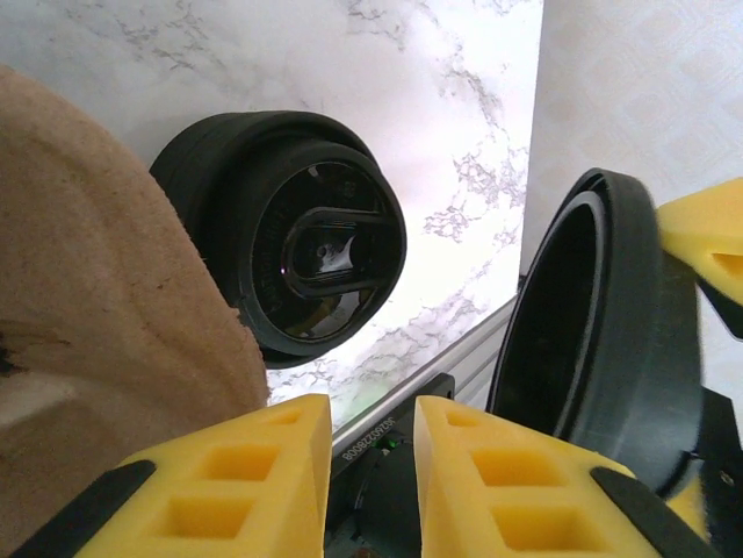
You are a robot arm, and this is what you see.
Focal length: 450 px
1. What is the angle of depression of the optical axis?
36°
